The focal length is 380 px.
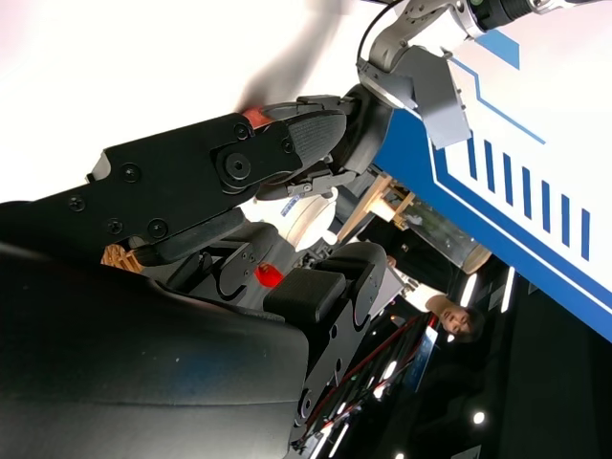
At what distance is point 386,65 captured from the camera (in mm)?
343

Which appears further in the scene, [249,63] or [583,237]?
[583,237]

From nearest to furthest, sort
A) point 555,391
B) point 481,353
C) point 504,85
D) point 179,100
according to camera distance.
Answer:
1. point 179,100
2. point 504,85
3. point 555,391
4. point 481,353

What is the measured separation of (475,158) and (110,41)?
3.377 ft

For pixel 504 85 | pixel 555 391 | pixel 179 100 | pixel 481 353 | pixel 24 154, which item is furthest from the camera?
pixel 481 353

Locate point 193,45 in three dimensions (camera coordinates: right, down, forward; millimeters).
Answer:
(-82, -134, 268)

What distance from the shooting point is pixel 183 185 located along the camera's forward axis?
0.250ft

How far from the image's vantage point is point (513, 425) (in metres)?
2.46

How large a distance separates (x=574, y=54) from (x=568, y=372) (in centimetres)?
239.3

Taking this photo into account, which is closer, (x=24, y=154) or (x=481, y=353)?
(x=24, y=154)

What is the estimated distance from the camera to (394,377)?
12.194 feet

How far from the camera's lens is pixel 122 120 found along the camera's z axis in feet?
0.83

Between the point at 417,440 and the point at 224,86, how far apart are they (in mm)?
3343

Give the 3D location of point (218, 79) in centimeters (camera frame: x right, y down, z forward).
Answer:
(-7.5, -12.6, 31.1)

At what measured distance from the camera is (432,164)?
1.16 m

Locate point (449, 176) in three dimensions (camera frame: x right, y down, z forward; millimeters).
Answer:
(427, -168, 1138)

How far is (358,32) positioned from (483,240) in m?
0.87

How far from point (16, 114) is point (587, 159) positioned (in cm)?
104.5

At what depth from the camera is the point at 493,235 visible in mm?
1121

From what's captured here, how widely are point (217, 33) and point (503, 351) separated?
3370mm

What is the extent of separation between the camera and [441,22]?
13.07 inches

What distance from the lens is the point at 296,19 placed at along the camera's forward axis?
0.35 m

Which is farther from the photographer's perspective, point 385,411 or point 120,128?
point 385,411
